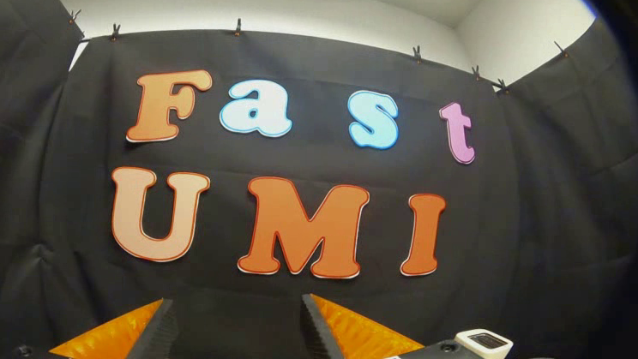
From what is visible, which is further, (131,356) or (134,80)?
(134,80)

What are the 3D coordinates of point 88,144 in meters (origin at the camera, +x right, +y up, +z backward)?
(-0.743, 0.135, -0.660)

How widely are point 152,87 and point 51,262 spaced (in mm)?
773

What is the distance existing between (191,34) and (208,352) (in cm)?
134.6

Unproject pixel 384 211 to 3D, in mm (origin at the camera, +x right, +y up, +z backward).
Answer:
(203, -106, -812)

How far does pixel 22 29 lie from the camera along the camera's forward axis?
0.362 meters

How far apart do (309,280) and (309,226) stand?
17.6 centimetres

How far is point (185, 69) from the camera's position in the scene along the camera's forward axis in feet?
2.733

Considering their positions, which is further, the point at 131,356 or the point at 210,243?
the point at 210,243

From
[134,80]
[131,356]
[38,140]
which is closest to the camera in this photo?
[131,356]

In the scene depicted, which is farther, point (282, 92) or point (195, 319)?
point (282, 92)

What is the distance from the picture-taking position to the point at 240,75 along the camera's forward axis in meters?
0.865

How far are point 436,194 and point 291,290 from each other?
1.831 ft

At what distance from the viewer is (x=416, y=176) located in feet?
2.815

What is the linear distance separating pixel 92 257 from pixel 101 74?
0.790 m

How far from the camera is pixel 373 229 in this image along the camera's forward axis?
2.605ft

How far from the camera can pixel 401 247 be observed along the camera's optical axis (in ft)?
2.603

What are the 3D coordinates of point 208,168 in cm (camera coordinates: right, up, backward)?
(-31.5, 3.6, -74.2)

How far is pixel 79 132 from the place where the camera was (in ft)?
2.115

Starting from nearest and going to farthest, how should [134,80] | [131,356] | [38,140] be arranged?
[131,356]
[38,140]
[134,80]

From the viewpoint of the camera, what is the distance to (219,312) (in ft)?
2.181

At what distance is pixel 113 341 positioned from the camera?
7.1 centimetres

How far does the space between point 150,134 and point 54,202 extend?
416mm
